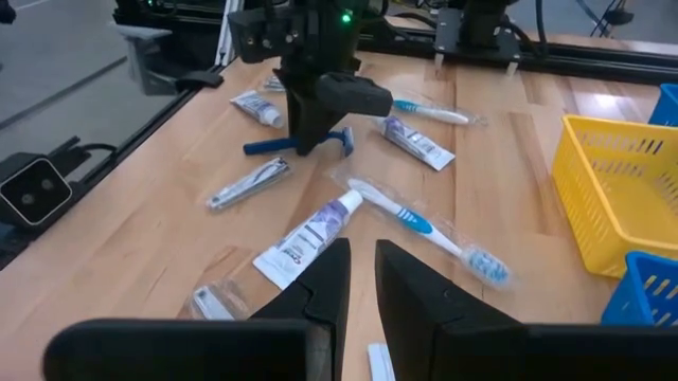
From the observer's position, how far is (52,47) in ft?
7.903

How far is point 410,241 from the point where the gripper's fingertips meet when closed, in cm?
18.2

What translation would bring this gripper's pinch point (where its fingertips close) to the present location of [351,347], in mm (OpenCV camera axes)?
(-1, 81, 112)

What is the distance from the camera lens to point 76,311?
235mm

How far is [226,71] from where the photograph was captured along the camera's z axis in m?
0.500

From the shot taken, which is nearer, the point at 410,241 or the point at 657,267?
the point at 657,267

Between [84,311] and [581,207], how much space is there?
0.377 meters

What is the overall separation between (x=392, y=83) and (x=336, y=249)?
0.428m

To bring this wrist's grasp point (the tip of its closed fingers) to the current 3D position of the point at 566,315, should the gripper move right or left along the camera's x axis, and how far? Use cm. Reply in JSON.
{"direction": "right", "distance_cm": 15.1}

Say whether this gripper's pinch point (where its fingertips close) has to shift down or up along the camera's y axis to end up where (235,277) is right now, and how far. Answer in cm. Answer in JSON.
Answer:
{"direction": "down", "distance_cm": 4.5}

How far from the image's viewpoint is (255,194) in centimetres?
31.9

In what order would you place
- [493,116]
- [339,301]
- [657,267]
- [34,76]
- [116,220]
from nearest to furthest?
1. [339,301]
2. [657,267]
3. [116,220]
4. [493,116]
5. [34,76]

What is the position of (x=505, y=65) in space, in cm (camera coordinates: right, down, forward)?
(25.2, -18.9, 50.6)

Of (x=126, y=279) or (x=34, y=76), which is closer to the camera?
(x=126, y=279)

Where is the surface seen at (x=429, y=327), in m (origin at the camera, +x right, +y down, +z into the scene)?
(0.017, 0.024, 0.062)

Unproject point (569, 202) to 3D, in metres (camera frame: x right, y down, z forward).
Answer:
(0.202, 0.009, 0.294)

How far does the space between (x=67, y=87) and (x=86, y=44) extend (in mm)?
651

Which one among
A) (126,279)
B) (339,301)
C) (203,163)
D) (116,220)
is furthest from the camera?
(203,163)

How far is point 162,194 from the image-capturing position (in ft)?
1.044

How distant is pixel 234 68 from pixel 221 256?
0.341m

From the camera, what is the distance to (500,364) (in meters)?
0.041

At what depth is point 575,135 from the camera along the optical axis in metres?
0.318

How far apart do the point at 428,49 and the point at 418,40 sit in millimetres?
21

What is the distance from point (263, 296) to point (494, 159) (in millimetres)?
271

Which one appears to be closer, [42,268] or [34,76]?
[42,268]

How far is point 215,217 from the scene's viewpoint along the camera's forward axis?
0.980 feet

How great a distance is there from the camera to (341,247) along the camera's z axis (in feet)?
0.315
